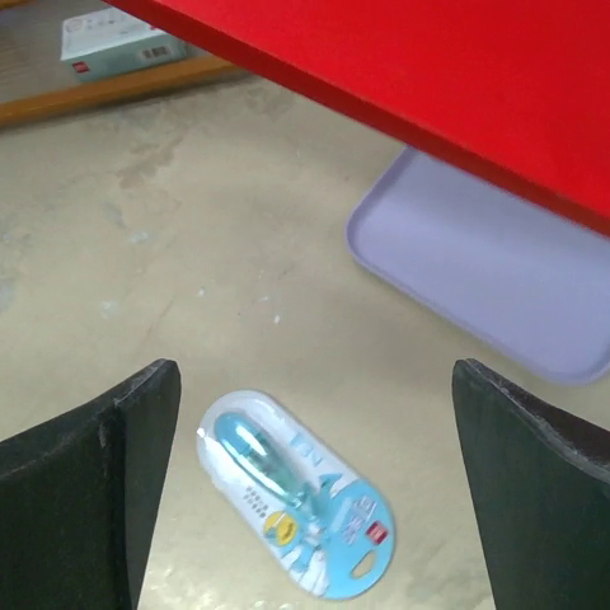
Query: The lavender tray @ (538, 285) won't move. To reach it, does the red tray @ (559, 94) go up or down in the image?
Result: down
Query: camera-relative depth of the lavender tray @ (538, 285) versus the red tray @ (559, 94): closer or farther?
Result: farther
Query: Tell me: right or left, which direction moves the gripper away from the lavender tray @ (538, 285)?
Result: left
